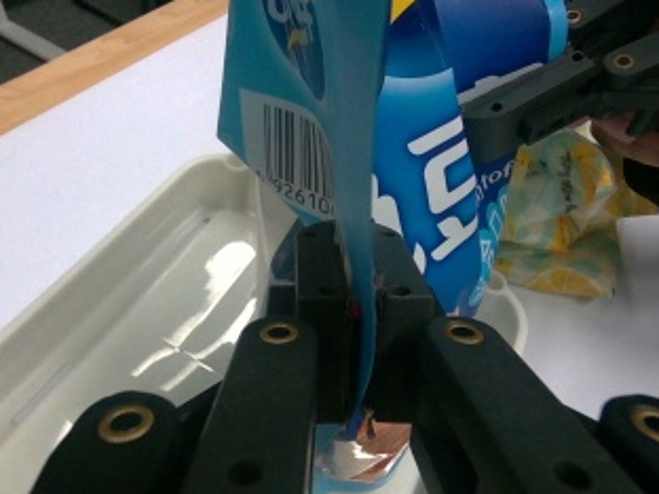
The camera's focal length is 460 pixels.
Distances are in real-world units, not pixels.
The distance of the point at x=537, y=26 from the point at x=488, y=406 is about 120 mm.
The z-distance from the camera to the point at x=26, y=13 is 1580 mm.
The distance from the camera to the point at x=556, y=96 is 137 mm.
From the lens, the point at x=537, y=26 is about 135 mm away.
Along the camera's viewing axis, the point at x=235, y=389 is 60 mm out.
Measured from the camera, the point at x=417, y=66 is 121 mm away.
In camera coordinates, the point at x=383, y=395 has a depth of 83 mm.
